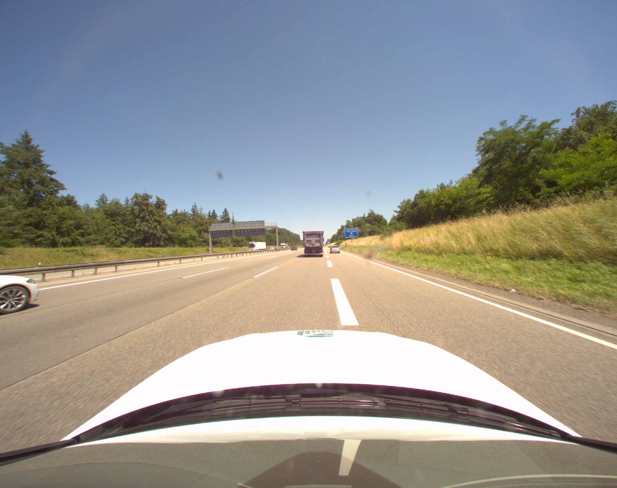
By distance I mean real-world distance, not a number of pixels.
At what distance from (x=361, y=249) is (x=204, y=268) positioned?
3136 centimetres

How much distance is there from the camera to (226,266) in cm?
1807

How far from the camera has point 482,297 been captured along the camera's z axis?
6360mm

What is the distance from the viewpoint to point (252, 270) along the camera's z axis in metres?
14.8

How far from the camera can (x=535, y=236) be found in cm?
897

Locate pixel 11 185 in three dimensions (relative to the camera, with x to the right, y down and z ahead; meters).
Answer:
(-62.18, -11.58, 47.61)

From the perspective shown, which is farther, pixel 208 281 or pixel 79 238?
pixel 79 238

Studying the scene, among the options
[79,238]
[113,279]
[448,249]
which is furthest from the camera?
[79,238]

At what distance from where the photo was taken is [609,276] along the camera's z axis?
559cm

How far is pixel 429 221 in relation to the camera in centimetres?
4933

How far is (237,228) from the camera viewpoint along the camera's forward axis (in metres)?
71.3

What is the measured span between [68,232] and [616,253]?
76.4 metres

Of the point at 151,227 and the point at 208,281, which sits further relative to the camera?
the point at 151,227

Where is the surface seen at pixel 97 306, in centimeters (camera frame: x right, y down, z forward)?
(-580, 169, 622)

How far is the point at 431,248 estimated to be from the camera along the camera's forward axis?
51.7ft

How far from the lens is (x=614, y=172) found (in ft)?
52.4

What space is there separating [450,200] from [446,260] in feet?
111

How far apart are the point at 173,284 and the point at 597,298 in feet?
41.9

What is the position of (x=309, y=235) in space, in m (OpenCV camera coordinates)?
(-0.46, -0.87, 28.32)

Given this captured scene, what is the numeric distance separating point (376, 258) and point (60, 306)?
22001 mm

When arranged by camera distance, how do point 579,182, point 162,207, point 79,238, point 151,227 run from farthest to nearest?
point 162,207 → point 151,227 → point 79,238 → point 579,182

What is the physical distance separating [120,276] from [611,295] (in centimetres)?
1920

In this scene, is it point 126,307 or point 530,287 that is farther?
point 530,287
